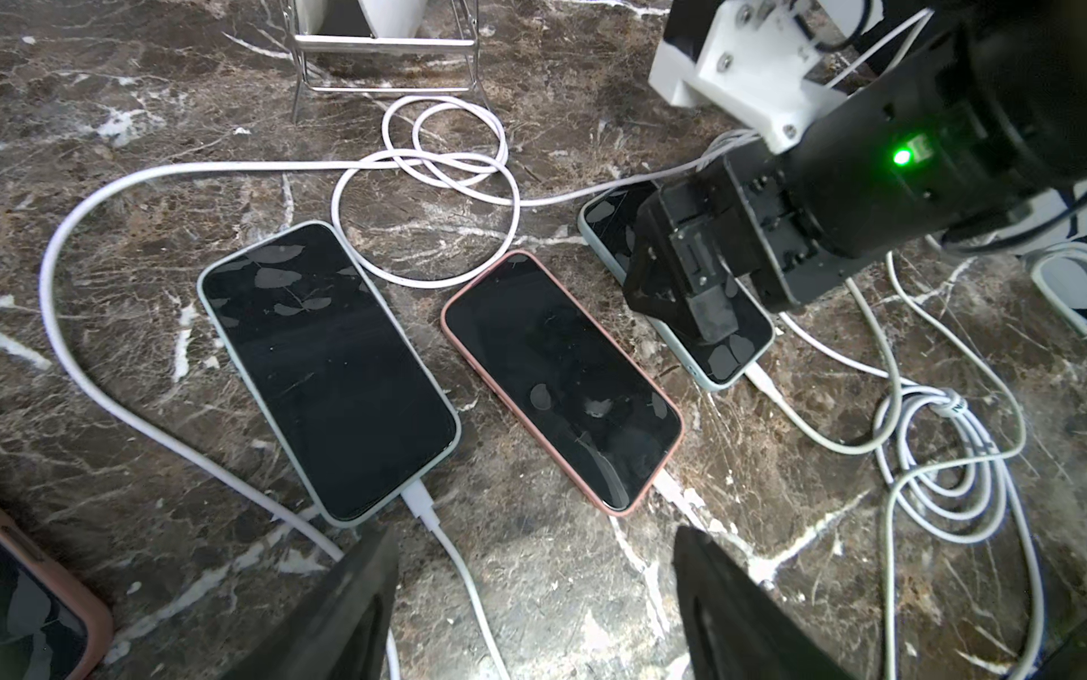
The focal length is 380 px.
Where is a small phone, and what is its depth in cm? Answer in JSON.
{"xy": [606, 421], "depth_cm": 21.9}
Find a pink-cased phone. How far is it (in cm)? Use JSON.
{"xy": [492, 383], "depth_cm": 21.5}
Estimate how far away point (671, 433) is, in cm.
22.6
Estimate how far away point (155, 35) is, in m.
0.258
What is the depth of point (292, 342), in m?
0.197
